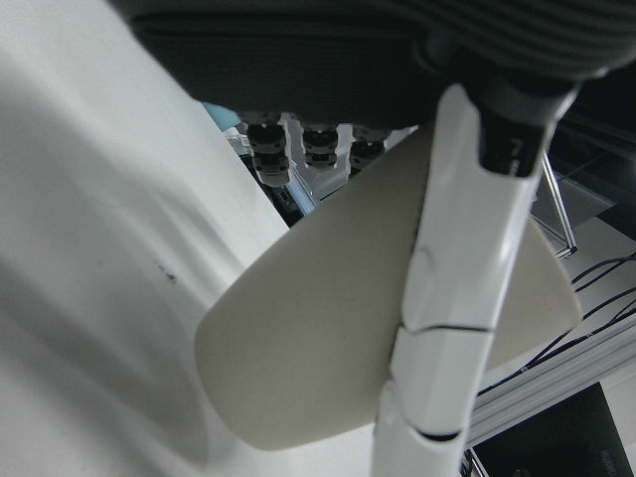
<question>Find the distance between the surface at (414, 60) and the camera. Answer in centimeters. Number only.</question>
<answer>8.0</answer>
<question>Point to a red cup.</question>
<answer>no red cup in view</answer>
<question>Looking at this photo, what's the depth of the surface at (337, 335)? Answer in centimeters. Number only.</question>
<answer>11.3</answer>
